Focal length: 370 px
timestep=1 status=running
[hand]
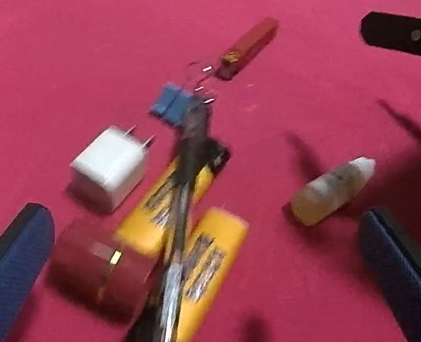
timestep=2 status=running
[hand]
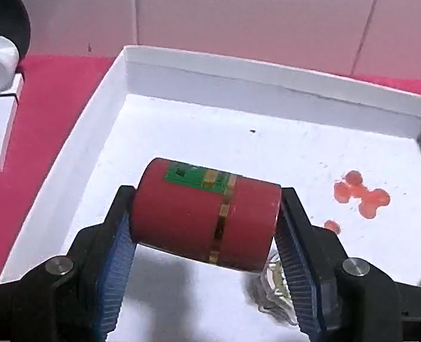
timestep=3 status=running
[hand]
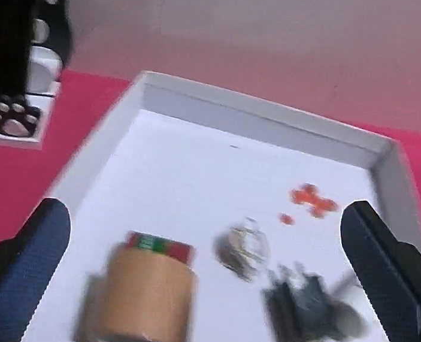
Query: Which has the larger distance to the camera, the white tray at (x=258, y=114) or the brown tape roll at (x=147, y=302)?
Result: My answer is the white tray.
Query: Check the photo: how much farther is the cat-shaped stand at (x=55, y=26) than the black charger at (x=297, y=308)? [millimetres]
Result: Just about 96 mm.
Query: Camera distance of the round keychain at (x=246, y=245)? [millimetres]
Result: Looks like 245 mm.
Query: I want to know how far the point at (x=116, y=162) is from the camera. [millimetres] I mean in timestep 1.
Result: It's 172 mm away.
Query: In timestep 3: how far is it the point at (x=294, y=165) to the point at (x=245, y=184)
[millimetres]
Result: About 57 mm apart.
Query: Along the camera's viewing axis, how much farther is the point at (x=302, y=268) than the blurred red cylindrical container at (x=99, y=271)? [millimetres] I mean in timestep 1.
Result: Close to 43 mm.
